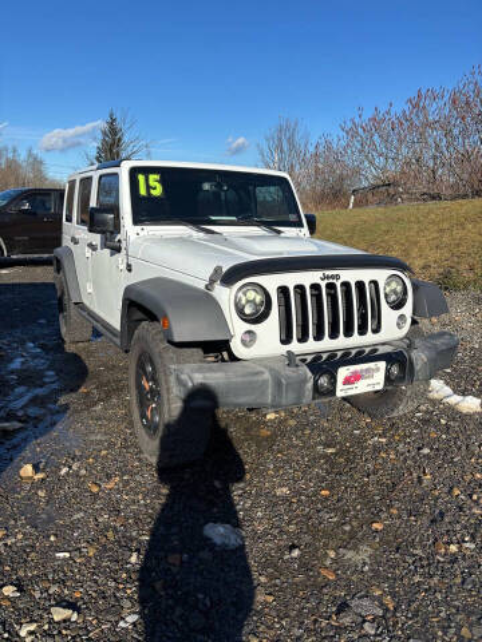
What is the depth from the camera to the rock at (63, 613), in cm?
213.7
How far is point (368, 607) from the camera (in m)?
2.21
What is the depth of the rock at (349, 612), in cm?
216.2
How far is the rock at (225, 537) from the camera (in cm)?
268.0
